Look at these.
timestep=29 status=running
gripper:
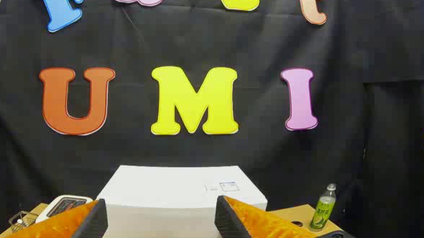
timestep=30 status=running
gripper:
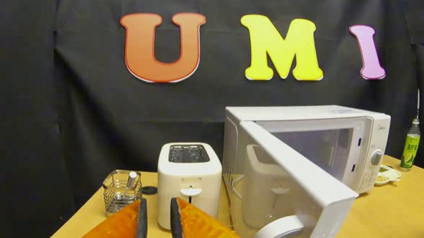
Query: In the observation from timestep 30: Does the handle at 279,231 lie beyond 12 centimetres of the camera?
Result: Yes
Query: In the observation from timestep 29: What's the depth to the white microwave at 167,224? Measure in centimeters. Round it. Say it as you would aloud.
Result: Forty-seven centimetres
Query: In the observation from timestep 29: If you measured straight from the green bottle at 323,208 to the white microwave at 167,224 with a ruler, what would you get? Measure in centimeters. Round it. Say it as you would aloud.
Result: Forty-eight centimetres
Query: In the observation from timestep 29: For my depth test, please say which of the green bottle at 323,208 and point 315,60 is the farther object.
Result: Point 315,60
